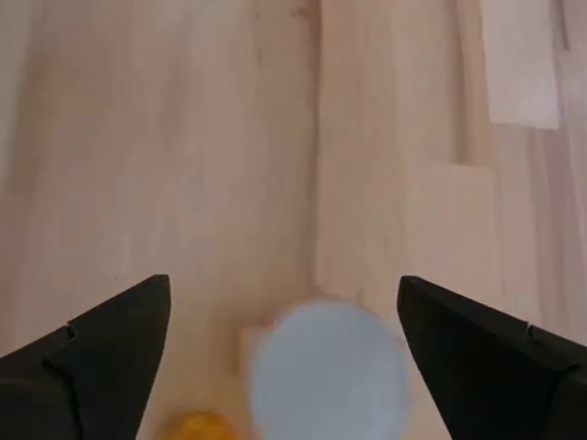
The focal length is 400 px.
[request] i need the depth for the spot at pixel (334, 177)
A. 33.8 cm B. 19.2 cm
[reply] B. 19.2 cm
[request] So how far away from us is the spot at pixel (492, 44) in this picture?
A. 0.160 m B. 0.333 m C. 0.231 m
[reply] C. 0.231 m
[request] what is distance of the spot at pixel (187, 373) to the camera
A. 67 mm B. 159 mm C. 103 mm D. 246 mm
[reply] B. 159 mm
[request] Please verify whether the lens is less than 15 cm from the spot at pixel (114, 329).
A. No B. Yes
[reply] B. Yes
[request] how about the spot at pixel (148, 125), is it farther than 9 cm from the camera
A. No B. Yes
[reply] B. Yes
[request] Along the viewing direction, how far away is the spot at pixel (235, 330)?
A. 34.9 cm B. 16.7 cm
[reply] B. 16.7 cm
